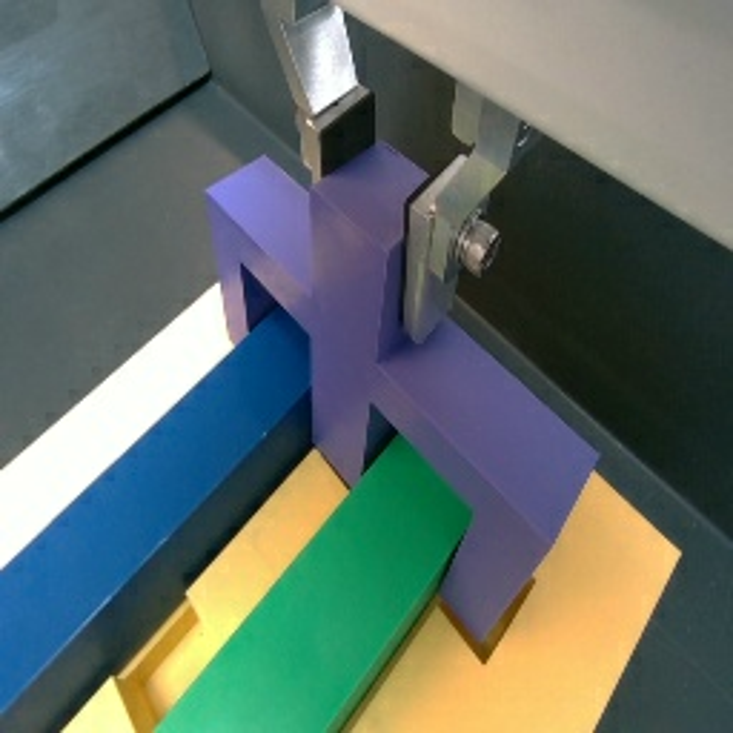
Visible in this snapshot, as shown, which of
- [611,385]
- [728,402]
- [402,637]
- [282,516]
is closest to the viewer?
[402,637]

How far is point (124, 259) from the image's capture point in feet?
1.109

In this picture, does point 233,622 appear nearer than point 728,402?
Yes

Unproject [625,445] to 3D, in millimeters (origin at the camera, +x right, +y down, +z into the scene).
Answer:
(151, 34, 251)

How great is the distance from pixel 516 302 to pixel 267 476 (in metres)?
0.174

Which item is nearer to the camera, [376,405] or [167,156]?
[376,405]

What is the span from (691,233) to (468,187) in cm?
14.5

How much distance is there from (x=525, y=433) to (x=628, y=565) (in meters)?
0.076

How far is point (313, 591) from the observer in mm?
149

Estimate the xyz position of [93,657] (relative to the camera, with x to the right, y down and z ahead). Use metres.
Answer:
(-0.093, 0.076, 0.154)

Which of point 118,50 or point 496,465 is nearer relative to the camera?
point 496,465

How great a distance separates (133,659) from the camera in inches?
6.91

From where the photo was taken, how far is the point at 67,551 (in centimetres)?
15.6

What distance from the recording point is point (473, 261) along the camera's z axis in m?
0.116

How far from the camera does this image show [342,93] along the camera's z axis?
135 mm

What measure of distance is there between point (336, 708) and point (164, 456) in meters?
0.092

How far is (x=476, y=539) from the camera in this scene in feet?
0.491

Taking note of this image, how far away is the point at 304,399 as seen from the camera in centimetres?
18.4

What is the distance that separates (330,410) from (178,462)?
6.0 centimetres

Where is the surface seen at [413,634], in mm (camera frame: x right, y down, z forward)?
(21, 75, 166)

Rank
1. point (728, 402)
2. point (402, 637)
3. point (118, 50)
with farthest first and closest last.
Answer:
1. point (118, 50)
2. point (728, 402)
3. point (402, 637)

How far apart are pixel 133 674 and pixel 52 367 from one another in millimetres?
189

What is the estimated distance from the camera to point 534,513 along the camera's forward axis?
0.417ft
